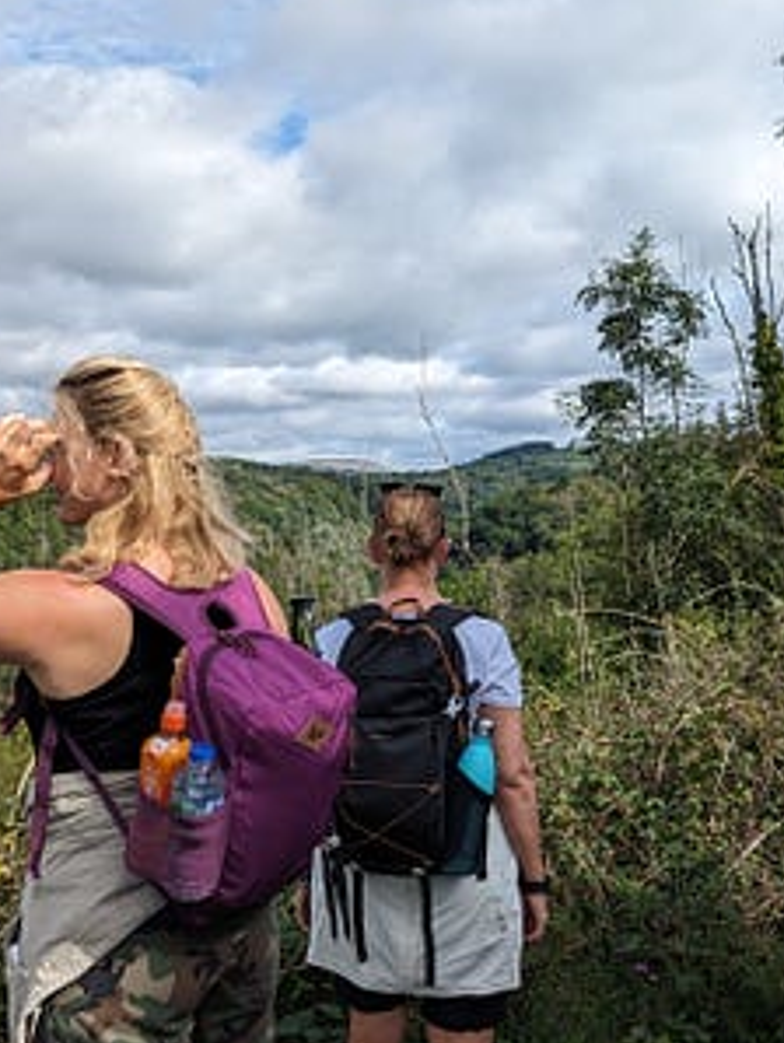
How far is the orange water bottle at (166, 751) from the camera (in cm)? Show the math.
Edge pixels: (183, 702), (146, 798)
True size: about 15.4 cm
Size in the image = sqrt((183 - 146)^2 + (798 - 702)^2) = 103 px
Focal length: about 1200 px
Depth = focal length * true size / size in the image = 1200 * 15.4 / 103 = 179.4 cm
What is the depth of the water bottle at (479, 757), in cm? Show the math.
Edge pixels: (478, 717), (478, 792)
True size: about 16.0 cm
Size in the image = 792 - 717 = 75 px
Depth = focal length * true size / size in the image = 1200 * 16.0 / 75 = 256.0 cm
